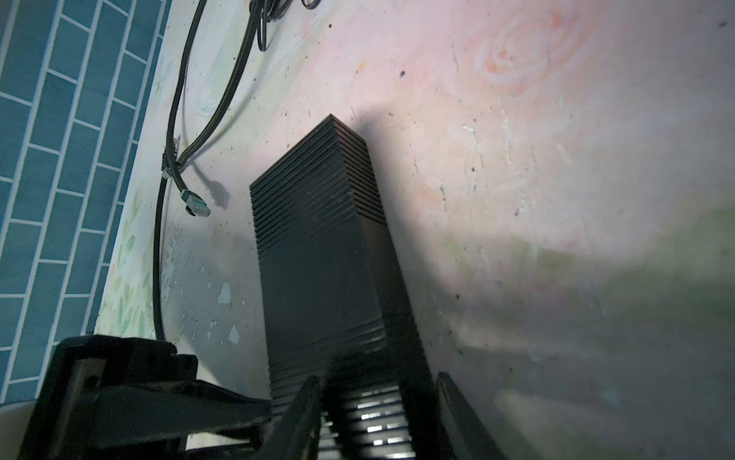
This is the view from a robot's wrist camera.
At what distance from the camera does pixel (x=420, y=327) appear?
108 mm
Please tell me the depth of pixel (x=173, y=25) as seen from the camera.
466 mm
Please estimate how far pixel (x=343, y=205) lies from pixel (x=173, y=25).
610 mm
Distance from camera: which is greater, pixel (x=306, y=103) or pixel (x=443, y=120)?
Pixel (x=306, y=103)
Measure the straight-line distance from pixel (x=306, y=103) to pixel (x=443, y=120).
110 mm
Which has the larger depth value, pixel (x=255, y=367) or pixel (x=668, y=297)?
Pixel (x=255, y=367)
